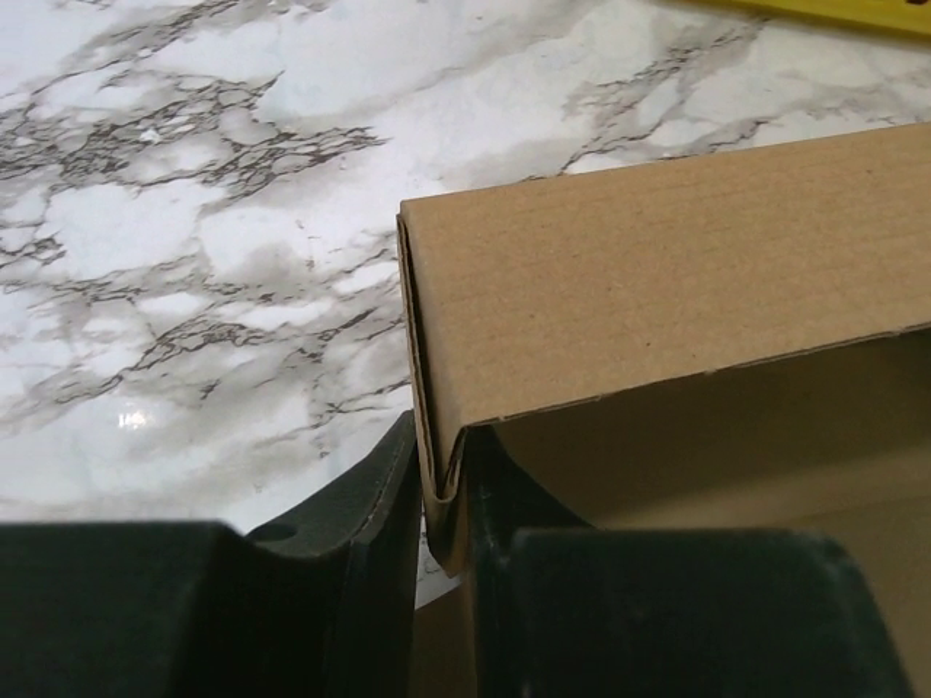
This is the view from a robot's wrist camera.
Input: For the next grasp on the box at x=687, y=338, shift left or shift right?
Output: right
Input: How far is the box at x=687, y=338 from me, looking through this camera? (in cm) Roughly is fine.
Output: 11
